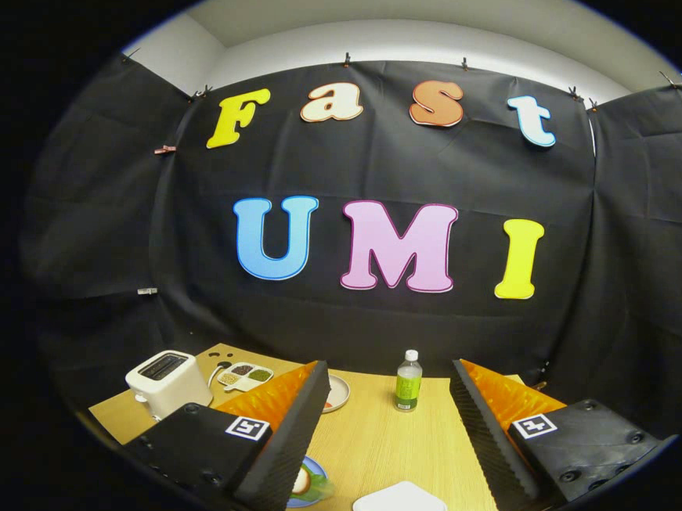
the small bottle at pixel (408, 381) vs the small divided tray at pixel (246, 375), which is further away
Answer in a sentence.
Between the small divided tray at pixel (246, 375) and the small bottle at pixel (408, 381), the one that lies farther from the camera is the small divided tray.
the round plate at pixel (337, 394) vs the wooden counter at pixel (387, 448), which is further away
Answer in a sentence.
Between the wooden counter at pixel (387, 448) and the round plate at pixel (337, 394), the one that lies farther from the camera is the round plate.
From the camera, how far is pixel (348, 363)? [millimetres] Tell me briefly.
In camera coordinates, pixel (348, 363) has a depth of 846 mm.
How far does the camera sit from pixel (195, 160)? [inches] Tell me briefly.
From the lens, pixel (195, 160) is about 38.7 in away.
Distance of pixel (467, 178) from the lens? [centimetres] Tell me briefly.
In camera coordinates, pixel (467, 178) has a depth of 73.2 cm.
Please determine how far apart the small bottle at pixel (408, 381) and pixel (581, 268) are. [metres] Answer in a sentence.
The actual distance between the small bottle at pixel (408, 381) and pixel (581, 268) is close to 0.794 m.
